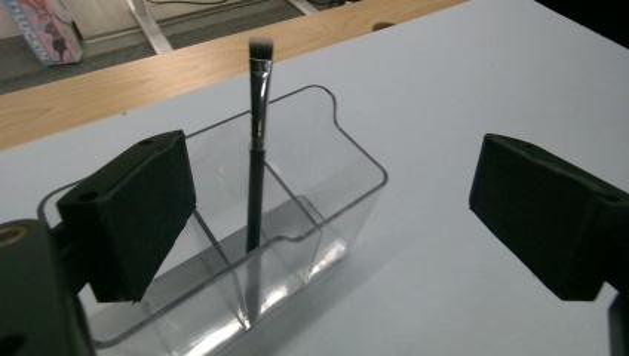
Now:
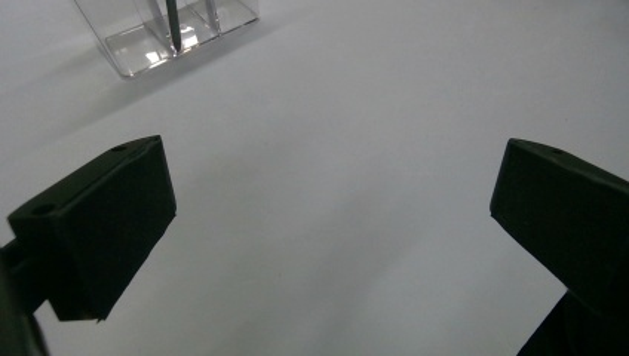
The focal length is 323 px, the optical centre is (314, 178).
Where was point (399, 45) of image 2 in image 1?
[531, 310]
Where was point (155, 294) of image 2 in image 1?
out of view
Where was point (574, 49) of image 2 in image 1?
out of view
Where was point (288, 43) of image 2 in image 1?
[392, 302]
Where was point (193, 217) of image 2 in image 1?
out of view
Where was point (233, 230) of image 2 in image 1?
out of view
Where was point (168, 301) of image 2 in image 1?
out of view
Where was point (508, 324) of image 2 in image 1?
out of view
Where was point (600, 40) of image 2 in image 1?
out of view
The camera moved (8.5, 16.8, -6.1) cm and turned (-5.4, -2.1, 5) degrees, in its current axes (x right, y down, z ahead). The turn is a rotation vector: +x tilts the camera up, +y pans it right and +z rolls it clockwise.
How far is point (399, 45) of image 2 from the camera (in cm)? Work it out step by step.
In image 1: (531, 310)
Lens distortion: small
With the camera's turn undone = (531, 310) rotated by (5.4, 2.1, -5) degrees = (551, 259)
Disparity in y = 259 - 45 = 214 px
Pixels from centre = 259 - 178 = 81 px
Depth = (focal length * move down - pixels from centre * move ahead) / disparity = (323 * 16.8 - 81 * (-6.1)) / 214 = (5426.4 - (-494.1)) / 214 = 5920.5 / 214 = 27.7 cm
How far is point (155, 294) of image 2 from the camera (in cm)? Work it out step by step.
In image 1: out of view, so can't triangulate
Estimated depth: about 16.3 cm
